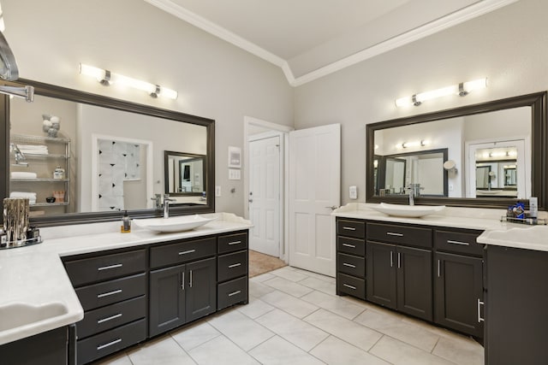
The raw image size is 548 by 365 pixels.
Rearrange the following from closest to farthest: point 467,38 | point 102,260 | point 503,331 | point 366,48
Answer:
point 503,331 → point 102,260 → point 467,38 → point 366,48

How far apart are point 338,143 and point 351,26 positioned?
53.1 inches

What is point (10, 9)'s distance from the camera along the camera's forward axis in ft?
6.11

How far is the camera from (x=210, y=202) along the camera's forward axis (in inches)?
117

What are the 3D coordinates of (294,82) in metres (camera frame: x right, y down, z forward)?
(0.32, -1.55, 4.02)

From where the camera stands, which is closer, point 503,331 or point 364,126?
point 503,331

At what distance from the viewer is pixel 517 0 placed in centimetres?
228

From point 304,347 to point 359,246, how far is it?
3.84 feet

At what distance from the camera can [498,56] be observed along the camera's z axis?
239cm

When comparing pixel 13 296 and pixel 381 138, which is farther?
pixel 381 138

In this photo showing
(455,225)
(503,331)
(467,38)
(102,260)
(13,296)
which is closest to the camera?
(13,296)

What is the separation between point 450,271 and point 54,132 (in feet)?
11.1

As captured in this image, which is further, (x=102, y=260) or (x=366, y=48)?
(x=366, y=48)

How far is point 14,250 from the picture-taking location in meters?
1.59

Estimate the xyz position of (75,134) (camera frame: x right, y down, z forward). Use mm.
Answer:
(-1625, -393, 2135)

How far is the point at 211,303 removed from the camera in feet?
7.81

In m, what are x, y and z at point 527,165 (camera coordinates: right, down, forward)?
(2.21, -0.15, 2.27)

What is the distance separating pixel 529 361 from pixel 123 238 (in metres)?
2.63

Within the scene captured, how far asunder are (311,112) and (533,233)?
293 centimetres

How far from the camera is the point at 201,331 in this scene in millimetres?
2207

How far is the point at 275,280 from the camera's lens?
3363mm

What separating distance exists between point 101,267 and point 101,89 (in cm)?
151

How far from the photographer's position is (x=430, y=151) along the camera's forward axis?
9.16ft
